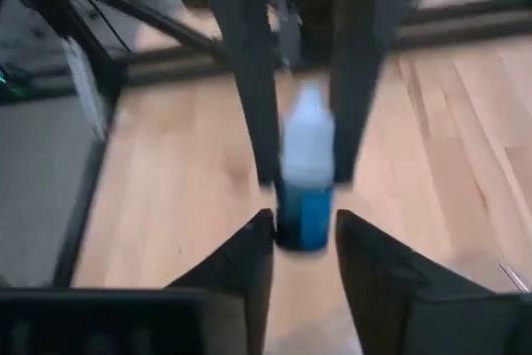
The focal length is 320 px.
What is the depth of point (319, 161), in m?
0.086
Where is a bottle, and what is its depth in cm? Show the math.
Position in the image: (307, 159)
Opposite edges: (281, 165), (333, 167)
Apparent span = sqrt((333 - 281)^2 + (167 - 165)^2) = 52 px
Physical span ≈ 1.4 cm
Distance = focal length * physical span / apparent span = 320 * 1.4 / 52 = 8.6 cm
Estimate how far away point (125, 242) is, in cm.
42.4
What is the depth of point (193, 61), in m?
0.553
